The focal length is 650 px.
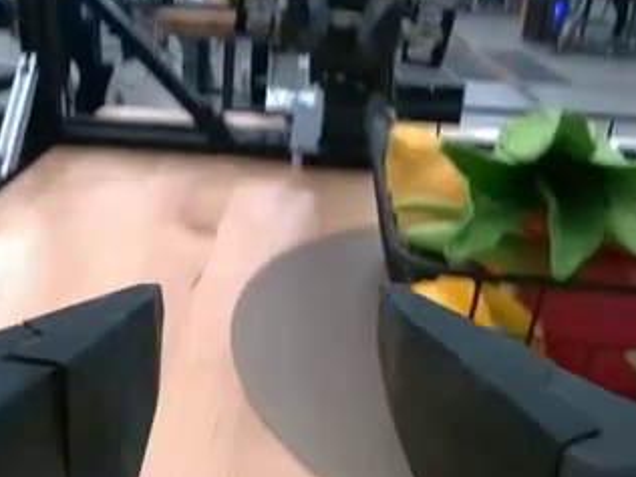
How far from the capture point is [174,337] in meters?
0.420

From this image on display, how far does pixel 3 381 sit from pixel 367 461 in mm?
309

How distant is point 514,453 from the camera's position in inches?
2.83

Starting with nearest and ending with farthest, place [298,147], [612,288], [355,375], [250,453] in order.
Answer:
1. [612,288]
2. [250,453]
3. [355,375]
4. [298,147]

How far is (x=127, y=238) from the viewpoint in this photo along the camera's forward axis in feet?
1.789

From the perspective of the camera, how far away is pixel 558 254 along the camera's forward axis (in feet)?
0.871

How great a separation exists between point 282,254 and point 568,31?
546.0cm

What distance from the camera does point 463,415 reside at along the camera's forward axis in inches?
3.25

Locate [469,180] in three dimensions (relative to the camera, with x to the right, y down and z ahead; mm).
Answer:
(61, -24, 280)

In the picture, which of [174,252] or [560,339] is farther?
[174,252]

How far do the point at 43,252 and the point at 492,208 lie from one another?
37.2 cm

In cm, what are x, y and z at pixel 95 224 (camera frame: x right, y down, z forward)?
(-19.9, -1.2, 56.5)

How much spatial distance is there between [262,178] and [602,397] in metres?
0.648

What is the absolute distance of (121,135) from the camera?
2.484 ft

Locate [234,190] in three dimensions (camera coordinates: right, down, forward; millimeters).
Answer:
(-87, -50, 665)

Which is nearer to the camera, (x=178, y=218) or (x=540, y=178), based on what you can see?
(x=540, y=178)

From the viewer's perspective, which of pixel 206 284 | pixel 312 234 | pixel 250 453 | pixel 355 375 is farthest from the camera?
pixel 312 234

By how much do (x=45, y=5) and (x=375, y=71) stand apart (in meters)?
0.375

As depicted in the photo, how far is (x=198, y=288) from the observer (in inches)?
18.87

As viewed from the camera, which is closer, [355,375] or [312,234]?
[355,375]

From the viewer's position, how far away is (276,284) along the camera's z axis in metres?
0.497

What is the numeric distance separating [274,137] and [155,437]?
1.604 feet

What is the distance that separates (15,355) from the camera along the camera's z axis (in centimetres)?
6.6
